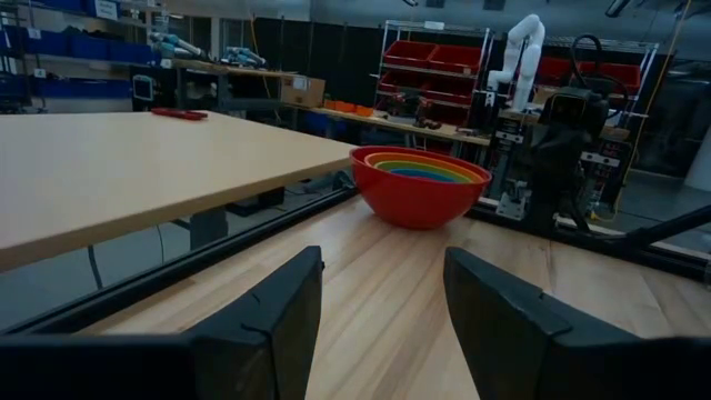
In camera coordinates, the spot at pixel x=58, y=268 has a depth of 39.4 centimetres.
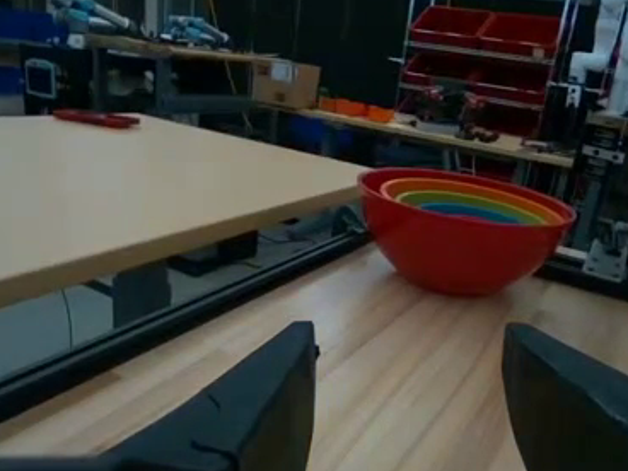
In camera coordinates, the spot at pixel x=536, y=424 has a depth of 8.7 centimetres.
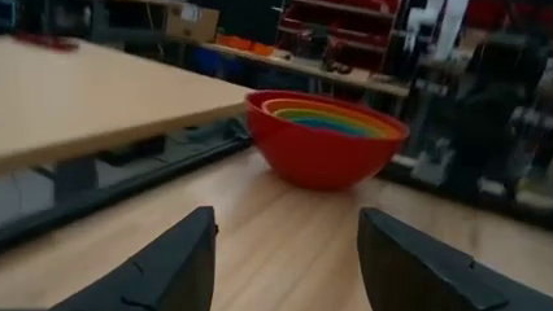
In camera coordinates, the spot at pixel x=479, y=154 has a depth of 69.6 centimetres.
